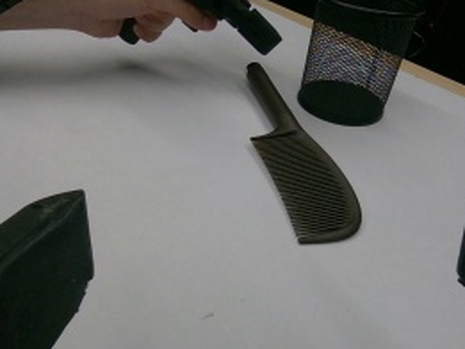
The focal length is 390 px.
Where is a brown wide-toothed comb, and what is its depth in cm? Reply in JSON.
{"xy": [314, 187], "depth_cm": 25.9}
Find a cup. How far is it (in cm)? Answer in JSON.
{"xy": [366, 15], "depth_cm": 28.5}
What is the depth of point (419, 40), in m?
1.694
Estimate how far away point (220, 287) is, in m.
0.199
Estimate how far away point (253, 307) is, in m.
0.192
